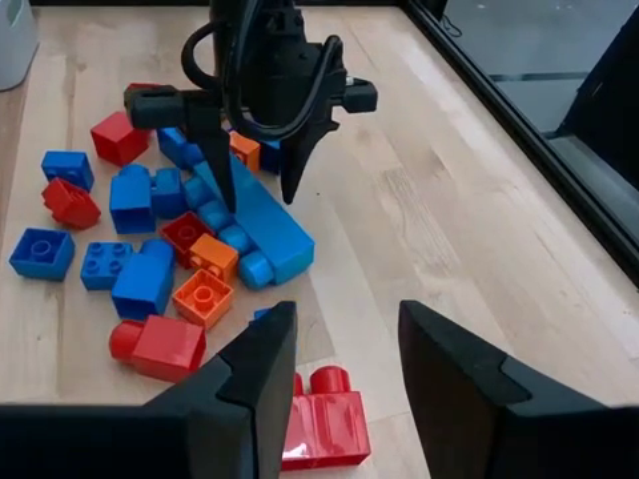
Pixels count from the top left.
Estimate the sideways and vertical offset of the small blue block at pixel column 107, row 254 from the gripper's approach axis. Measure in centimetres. 16.2 centimetres to the left; 6.9 centimetres down
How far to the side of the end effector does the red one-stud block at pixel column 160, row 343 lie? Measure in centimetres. 10.5 centimetres to the left
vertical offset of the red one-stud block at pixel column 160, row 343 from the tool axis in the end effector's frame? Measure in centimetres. 10.4 centimetres down
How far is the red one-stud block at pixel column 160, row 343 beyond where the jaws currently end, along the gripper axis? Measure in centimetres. 14.1 centimetres
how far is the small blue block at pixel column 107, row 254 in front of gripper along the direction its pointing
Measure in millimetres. 206 millimetres
